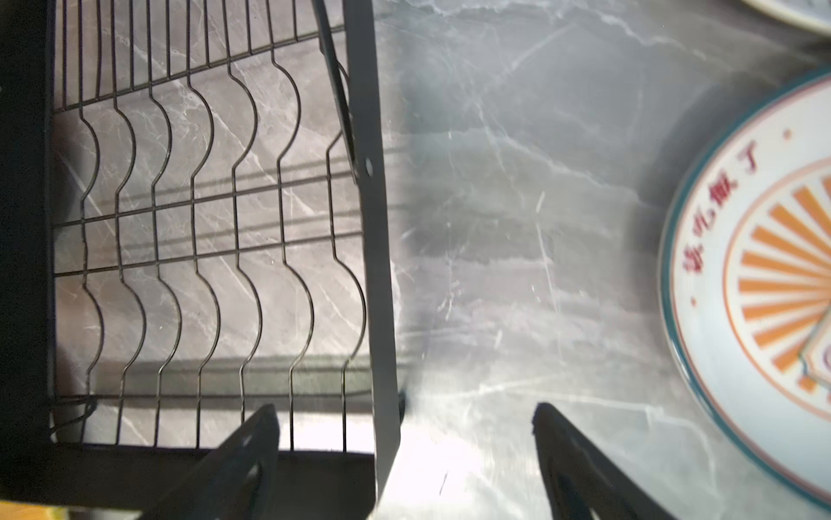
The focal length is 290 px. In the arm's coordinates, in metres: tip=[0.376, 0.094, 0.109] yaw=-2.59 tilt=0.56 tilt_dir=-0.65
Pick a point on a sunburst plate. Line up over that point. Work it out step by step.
Sunburst plate: at (719, 225)
Spot straight below the gripper: (441, 346)
Gap right in the picture ~ 0.149 m
Gap up in the picture ~ 0.069 m
Picture right, in the arm's axes = (cos(yaw), sin(yaw)) = (cos(-2.59), sin(-2.59)) = (-0.852, -0.524)
Picture up, in the arm's axes = (-sin(yaw), cos(yaw)) = (0.524, -0.852)
Move = gap right * picture right + gap up * picture up = 0.149 * (-0.852, -0.524) + 0.069 * (0.524, -0.852) = (-0.091, -0.137) m
Goal = tip + move = (0.376, 0.094) + (-0.091, -0.137) = (0.285, -0.043) m
Distance to move = sqrt((-0.091)**2 + (-0.137)**2) = 0.164 m
Lined up to begin with (within 0.02 m)? 0.164 >= 0.02, so no
